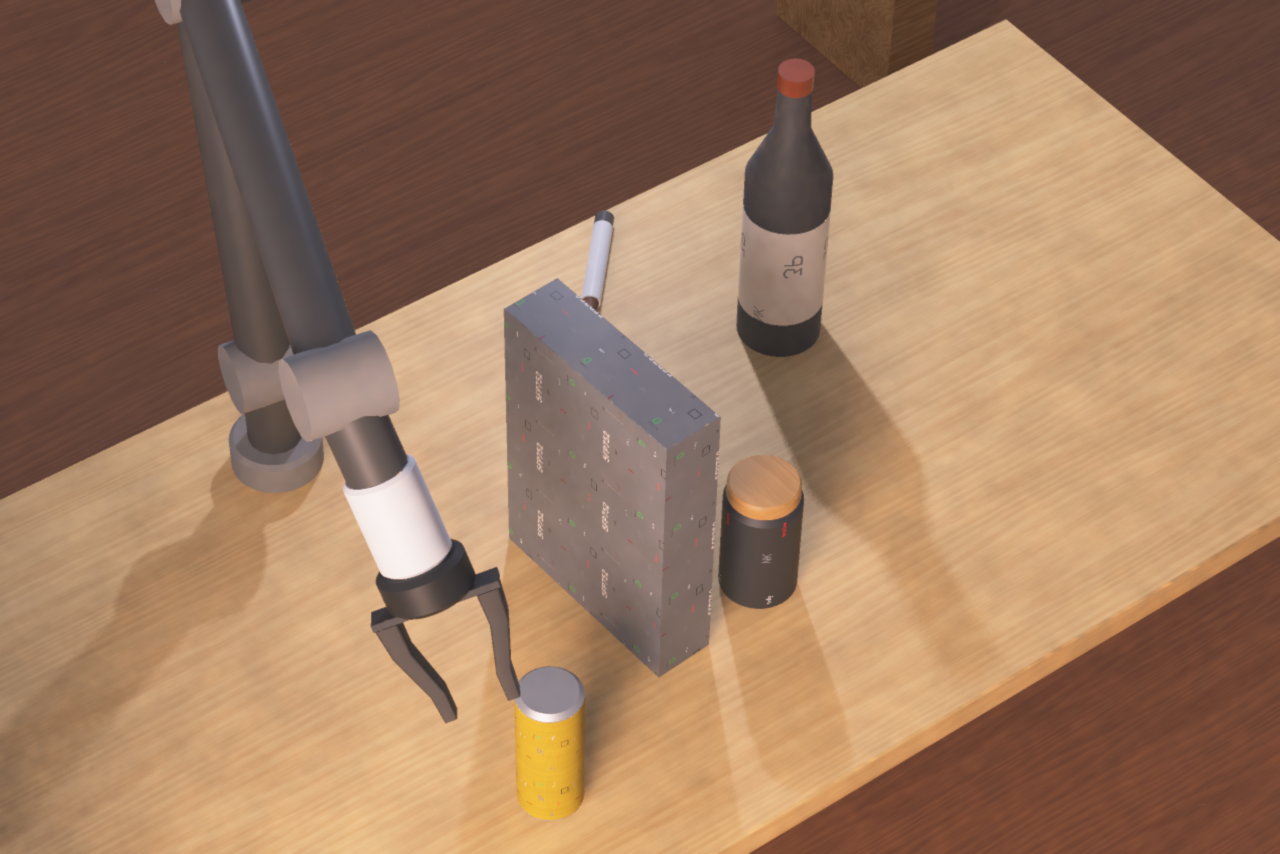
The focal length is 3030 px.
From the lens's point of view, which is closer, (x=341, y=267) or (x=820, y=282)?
(x=820, y=282)

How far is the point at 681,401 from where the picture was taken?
228.9 centimetres

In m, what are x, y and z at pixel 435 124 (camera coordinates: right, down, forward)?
(-0.259, -0.383, 3.844)

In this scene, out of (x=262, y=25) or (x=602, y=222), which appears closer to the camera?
(x=602, y=222)

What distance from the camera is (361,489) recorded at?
2110mm

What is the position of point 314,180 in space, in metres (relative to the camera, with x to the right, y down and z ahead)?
(-0.404, -0.306, 3.769)

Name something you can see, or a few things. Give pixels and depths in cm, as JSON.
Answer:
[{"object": "jar", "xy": [761, 532], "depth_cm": 242.8}, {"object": "can", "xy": [550, 743], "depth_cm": 228.0}]

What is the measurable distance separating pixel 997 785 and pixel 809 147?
34.88 inches

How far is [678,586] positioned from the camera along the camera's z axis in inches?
94.01

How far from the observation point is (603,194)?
376.1 cm

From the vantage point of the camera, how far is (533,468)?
8.038 ft

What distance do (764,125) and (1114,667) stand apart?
0.939 metres

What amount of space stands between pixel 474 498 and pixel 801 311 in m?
0.337

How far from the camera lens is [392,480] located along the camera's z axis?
2107mm

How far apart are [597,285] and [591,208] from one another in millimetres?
1015

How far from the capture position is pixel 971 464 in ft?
8.596

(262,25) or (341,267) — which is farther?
(262,25)

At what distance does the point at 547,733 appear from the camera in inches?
89.41
